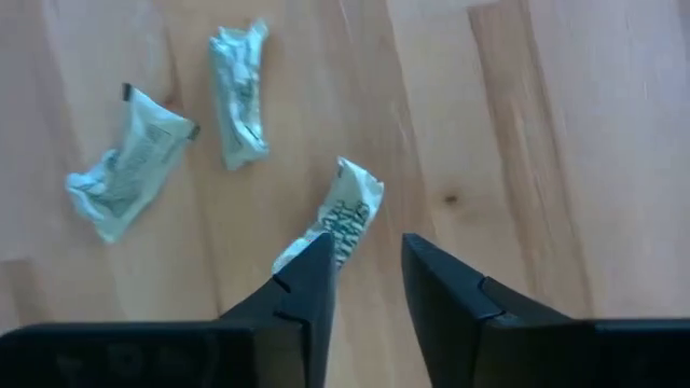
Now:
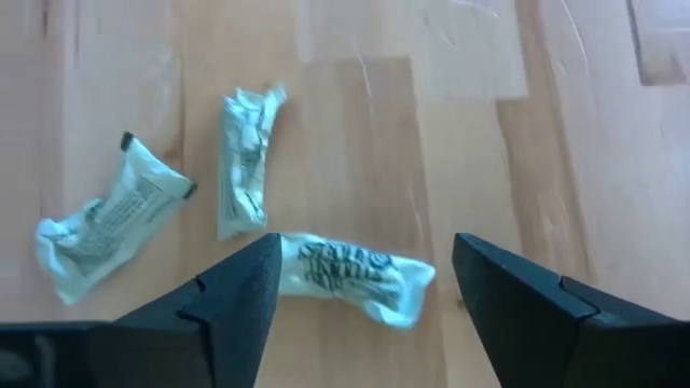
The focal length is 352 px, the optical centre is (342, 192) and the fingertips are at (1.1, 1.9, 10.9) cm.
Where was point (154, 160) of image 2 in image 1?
[157, 106]
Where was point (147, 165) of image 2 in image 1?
[152, 112]
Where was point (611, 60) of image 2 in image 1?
out of view
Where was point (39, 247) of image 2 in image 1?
[72, 196]
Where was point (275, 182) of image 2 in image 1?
[270, 113]
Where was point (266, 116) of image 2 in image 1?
[253, 52]
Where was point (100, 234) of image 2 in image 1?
[124, 179]
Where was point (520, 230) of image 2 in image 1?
[495, 128]
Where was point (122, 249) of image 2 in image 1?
[145, 190]
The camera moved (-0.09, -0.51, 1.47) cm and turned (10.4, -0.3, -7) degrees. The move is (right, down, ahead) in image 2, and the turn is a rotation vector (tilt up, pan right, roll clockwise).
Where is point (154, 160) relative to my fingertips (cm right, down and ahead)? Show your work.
In image 1: (157, 106)
Lens distortion: small
With the camera's turn undone = (157, 106) rotated by (-10.4, 0.3, 7) degrees = (173, 151)
Shift in x = 173 - 154 = 19 px
Pixels from centre = 173 - 342 = -169 px
Depth = (focal length * move right - pixels from centre * move ahead) / shift = (352 * (-0.09) - (-169) * 1.47) / 19 = (-31.68 - (-248.43)) / 19 = 216.75 / 19 = 11.4 cm
Right of the camera = (x - centre x) * depth / focal length = (154 - 342) * 11.4 / 352 = -6.1 cm
Down from the camera = (y - centre y) * depth / focal length = (160 - 192) * 11.4 / 352 = -1.0 cm
Offset = (right, down, depth) - fingertips = (-6.1, -1.0, 11.4) - (1.1, 1.9, 10.9) = (-7.2, -2.9, 0.5) cm
Is that point where the fingertips would close? no
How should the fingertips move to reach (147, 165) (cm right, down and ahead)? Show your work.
In image 1: (152, 112)
Lens distortion: small
With the camera's turn undone = (152, 112) rotated by (-10.4, 0.3, 7) degrees = (167, 156)
Shift in x = 167 - 147 = 20 px
Pixels from centre = 167 - 342 = -175 px
Depth = (focal length * move right - pixels from centre * move ahead) / shift = (352 * (-0.09) - (-175) * 1.47) / 20 = (-31.68 - (-257.25)) / 20 = 225.57 / 20 = 11.3 cm
Right of the camera = (x - centre x) * depth / focal length = (147 - 342) * 11.3 / 352 = -6.3 cm
Down from the camera = (y - centre y) * depth / focal length = (165 - 192) * 11.3 / 352 = -0.9 cm
Offset = (right, down, depth) - fingertips = (-6.3, -0.9, 11.3) - (1.1, 1.9, 10.9) = (-7.4, -2.8, 0.4) cm
Is that point where the fingertips would close? no
